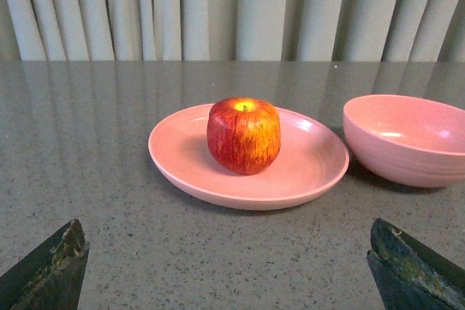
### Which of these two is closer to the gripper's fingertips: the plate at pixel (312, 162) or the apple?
The apple

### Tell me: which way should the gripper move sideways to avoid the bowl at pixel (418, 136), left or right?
Left

